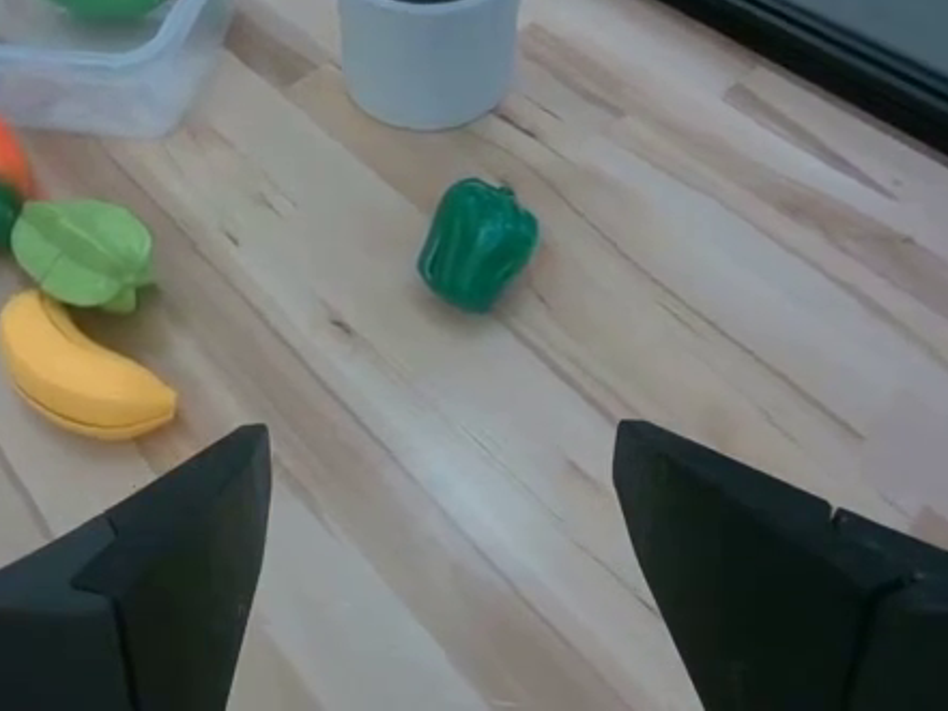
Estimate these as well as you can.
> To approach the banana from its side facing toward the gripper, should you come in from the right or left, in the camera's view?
right
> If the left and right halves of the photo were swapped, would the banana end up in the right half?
yes
